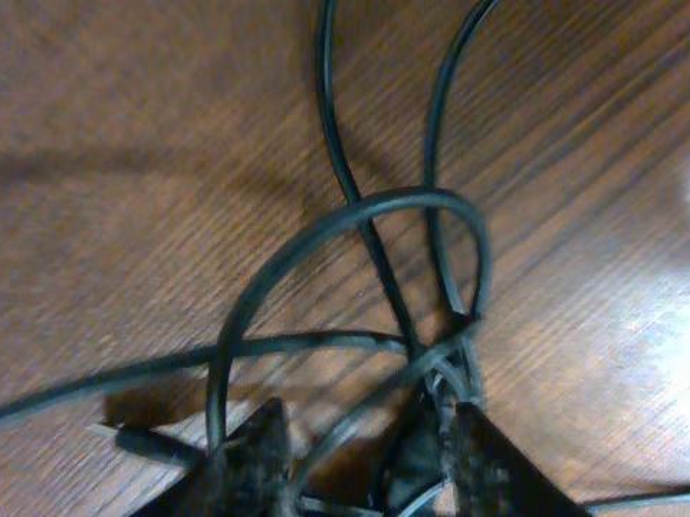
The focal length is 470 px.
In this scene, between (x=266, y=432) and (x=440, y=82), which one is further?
(x=440, y=82)

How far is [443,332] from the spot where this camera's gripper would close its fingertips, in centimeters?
3.9

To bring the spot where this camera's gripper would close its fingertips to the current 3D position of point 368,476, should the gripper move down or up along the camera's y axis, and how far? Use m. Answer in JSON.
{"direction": "down", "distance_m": 0.029}

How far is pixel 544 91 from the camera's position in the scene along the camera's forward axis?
0.112m

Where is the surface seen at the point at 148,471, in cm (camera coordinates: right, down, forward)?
(-5.2, 5.7, 12.8)

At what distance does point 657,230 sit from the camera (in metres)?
0.124

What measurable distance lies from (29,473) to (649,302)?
0.175 meters

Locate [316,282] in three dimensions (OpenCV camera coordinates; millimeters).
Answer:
(-7, 6, 119)

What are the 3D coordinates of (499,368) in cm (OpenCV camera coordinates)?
(4.4, 3.1, 13.0)

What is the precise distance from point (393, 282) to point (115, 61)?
0.080 metres

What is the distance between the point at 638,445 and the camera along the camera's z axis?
0.464 ft

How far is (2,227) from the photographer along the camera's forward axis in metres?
0.110

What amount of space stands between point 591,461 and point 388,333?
8.2cm

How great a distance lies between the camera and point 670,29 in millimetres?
110

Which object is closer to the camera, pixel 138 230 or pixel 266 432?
pixel 266 432

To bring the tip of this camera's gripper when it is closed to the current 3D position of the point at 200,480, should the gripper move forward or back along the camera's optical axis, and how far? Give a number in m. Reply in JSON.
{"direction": "back", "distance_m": 0.032}

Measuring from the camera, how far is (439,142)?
113 mm

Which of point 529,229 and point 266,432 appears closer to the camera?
point 266,432

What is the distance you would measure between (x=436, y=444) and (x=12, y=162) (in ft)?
0.414

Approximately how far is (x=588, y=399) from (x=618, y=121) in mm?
81

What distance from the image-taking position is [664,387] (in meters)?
0.137

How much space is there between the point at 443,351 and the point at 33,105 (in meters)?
0.113

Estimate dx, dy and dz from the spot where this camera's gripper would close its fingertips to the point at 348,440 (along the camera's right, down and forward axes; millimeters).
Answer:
(-5, 17, 36)

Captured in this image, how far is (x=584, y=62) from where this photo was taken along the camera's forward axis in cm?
11.1

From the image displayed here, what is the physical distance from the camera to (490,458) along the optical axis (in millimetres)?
68
